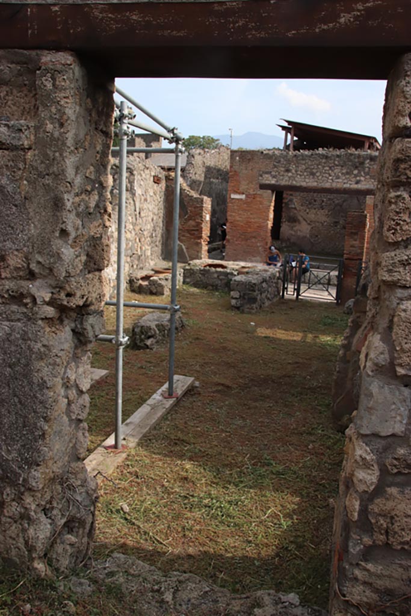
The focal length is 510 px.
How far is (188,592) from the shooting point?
2.38 metres

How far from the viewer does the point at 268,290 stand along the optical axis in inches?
462

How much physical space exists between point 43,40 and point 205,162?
73.3 feet

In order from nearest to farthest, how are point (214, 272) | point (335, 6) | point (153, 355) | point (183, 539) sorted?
point (335, 6) → point (183, 539) → point (153, 355) → point (214, 272)

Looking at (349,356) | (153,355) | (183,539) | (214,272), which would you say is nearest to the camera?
(183,539)

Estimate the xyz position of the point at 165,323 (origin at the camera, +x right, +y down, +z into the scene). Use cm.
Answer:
(-61, 24, 770)

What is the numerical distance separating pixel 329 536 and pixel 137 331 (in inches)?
184

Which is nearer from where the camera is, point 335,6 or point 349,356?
point 335,6

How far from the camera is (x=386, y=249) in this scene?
2.10 meters

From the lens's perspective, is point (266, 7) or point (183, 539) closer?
point (266, 7)

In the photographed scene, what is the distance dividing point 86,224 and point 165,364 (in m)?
4.34

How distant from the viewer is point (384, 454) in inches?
81.4

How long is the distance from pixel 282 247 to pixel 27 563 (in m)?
22.5

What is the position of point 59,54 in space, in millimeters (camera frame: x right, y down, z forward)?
(-620, -1080, 2174)

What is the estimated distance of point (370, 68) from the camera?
221cm

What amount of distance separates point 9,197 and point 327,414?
408 centimetres

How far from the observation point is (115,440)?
13.8ft

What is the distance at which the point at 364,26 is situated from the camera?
194 cm

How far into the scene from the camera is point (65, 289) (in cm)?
236

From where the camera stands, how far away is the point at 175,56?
2.25 metres

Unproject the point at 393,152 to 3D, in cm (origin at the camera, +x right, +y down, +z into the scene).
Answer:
(75, -62, 204)

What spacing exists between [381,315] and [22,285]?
1.59 meters
